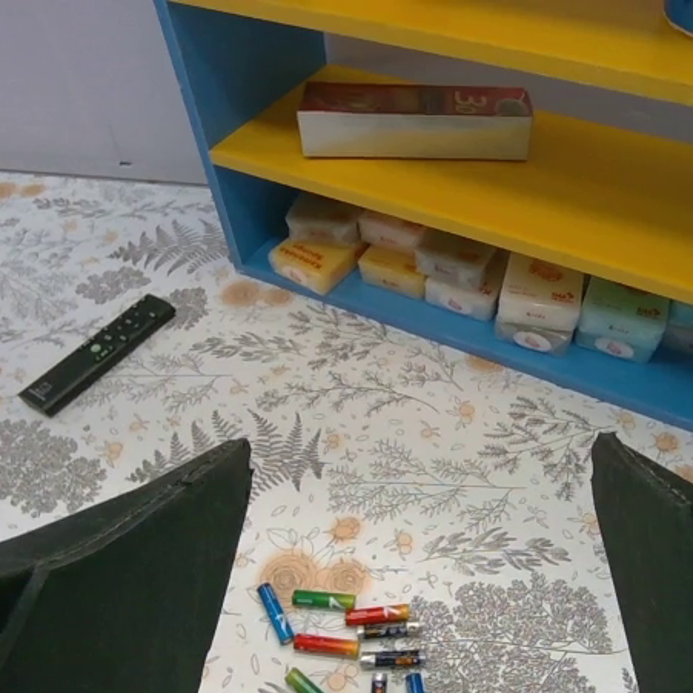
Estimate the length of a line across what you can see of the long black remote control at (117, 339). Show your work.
Physical span ≈ 14.9 cm
Edges: (34, 406), (164, 302)
Span in the image = √((164 - 34)² + (406 - 302)²) = 166 px
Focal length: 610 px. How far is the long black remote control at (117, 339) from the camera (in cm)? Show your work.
Depth = focal length · physical span / span in the image = 610 · 14.9 / 166 = 54.8 cm
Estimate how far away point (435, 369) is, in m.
0.56
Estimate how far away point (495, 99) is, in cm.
51.2
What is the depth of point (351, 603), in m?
0.41
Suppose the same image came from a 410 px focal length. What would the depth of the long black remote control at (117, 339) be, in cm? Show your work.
Depth = focal length · physical span / span in the image = 410 · 14.9 / 166 = 36.8 cm
